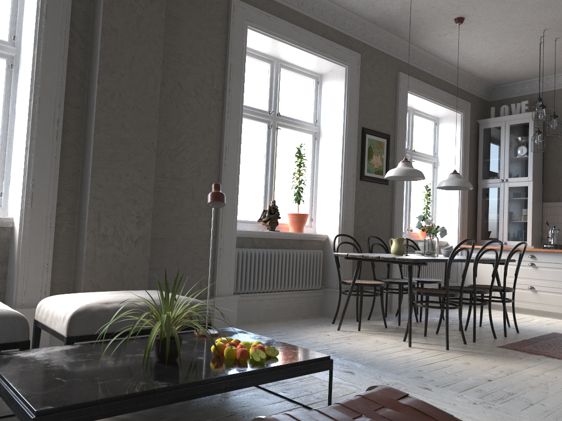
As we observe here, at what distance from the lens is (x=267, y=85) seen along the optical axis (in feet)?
17.1

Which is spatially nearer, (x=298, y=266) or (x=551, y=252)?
(x=298, y=266)

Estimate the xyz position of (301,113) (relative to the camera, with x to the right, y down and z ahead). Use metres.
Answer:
(-0.02, -2.07, 10.34)

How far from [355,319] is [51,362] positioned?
363 cm

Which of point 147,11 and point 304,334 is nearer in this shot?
point 147,11

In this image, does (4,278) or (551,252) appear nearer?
(4,278)

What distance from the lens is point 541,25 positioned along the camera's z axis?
5333 millimetres

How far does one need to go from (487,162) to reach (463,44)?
6.62 feet

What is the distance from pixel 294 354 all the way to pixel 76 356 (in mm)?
975

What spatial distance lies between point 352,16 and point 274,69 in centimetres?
104

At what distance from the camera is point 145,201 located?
11.8 ft

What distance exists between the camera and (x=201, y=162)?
4.15 meters

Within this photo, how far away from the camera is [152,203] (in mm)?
3638

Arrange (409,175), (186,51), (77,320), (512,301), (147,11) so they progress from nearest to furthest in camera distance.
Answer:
1. (77,320)
2. (147,11)
3. (186,51)
4. (409,175)
5. (512,301)

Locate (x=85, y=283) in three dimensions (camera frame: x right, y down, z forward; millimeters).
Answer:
(-1473, 498, 3305)

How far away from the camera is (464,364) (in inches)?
138

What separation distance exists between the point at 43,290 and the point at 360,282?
2.84 meters

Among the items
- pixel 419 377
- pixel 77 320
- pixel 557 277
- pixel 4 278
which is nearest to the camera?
pixel 77 320

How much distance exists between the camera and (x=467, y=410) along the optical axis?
2511mm

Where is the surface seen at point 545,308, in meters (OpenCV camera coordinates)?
(3.03, 1.22, 6.04)

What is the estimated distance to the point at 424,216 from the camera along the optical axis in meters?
4.67

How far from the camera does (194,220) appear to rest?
13.5ft

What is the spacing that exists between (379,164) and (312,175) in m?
0.85
